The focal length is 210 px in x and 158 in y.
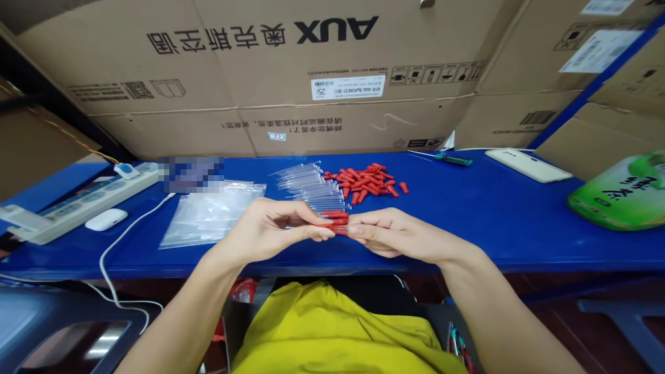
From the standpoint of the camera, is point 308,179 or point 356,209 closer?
point 356,209

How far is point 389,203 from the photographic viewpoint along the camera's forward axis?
0.457 meters

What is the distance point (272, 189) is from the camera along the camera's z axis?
1.488 feet

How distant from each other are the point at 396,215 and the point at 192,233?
1.116 ft

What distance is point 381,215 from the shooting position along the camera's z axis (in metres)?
0.254

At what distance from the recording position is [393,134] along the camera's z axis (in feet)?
1.818

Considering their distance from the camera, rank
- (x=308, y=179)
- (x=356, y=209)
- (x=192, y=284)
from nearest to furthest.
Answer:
(x=192, y=284) < (x=356, y=209) < (x=308, y=179)

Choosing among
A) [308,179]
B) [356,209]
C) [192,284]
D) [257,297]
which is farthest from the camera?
[257,297]

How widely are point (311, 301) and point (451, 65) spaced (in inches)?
25.35

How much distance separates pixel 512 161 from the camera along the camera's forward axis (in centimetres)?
55.7

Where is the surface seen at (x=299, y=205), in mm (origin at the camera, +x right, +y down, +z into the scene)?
(-36, 26, 225)

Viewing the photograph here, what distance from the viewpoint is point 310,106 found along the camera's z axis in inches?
18.45

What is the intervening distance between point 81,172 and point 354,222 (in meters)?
0.717

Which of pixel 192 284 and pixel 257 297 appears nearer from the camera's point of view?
pixel 192 284

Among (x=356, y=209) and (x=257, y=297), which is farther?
(x=257, y=297)

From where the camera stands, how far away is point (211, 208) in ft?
1.266

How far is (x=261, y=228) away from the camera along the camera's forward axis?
21.7 centimetres

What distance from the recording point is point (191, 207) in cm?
38.8

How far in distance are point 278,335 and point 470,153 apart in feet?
2.268

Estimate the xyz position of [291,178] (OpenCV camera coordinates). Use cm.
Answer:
(-9.6, -2.7, 48.0)

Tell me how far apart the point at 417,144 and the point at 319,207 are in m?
0.374

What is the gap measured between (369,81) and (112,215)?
61.5 cm

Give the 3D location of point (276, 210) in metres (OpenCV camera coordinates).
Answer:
(-0.061, 0.034, 0.219)
